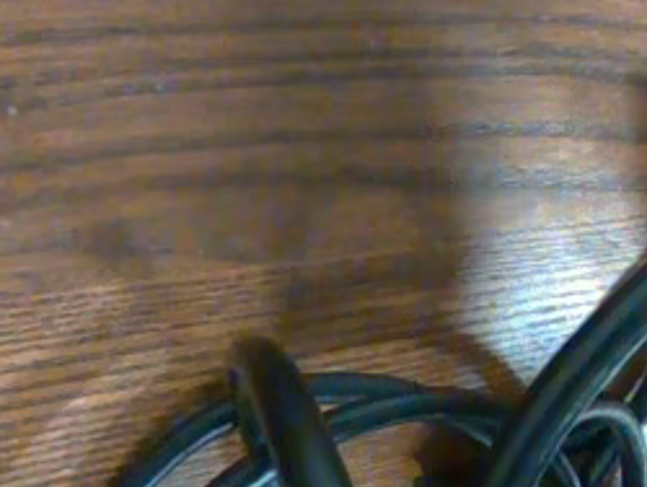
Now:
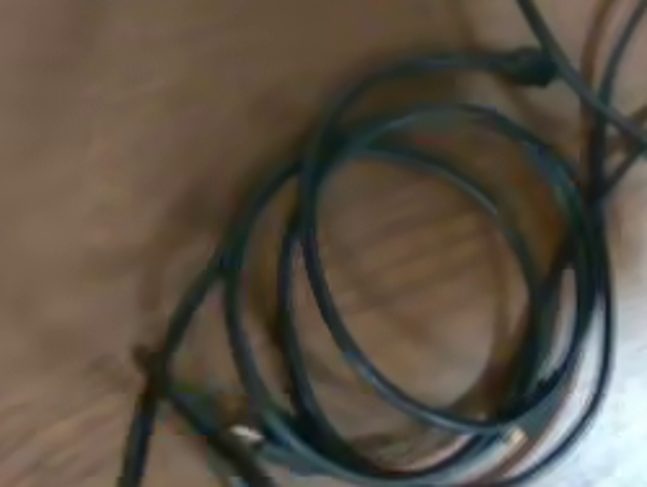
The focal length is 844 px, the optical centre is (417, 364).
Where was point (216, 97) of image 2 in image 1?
out of view
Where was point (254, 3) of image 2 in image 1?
out of view
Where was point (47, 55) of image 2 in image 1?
out of view
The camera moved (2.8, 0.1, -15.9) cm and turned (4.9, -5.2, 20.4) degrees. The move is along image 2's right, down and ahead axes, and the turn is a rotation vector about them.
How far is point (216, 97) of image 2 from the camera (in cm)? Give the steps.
In image 1: out of view, so can't triangulate
Depth by eye ≈ 29.3 cm
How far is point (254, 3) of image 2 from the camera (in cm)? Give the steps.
In image 1: out of view, so can't triangulate
Depth by eye ≈ 30.0 cm
